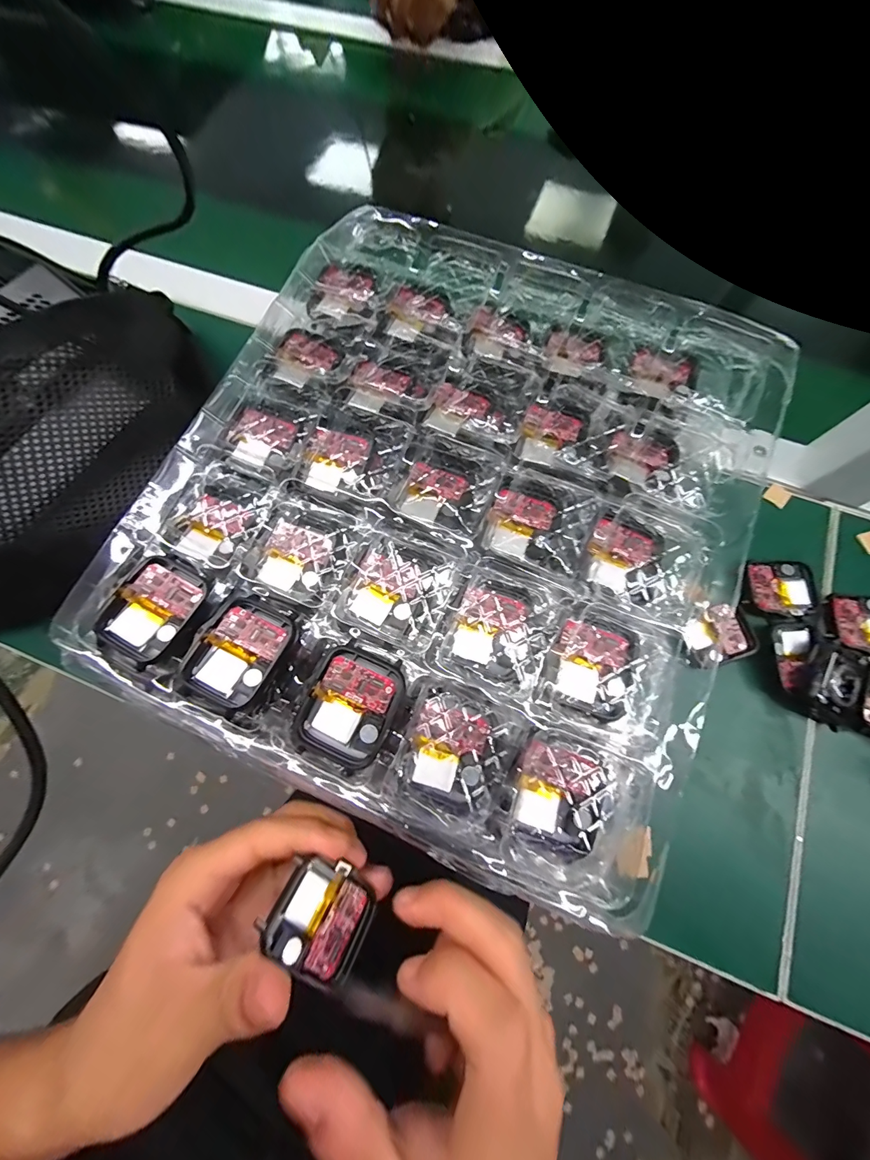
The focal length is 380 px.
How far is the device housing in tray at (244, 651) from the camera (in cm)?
16.3
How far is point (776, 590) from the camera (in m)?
0.240
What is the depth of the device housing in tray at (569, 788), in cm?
15.4
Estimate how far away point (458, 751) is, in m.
0.157
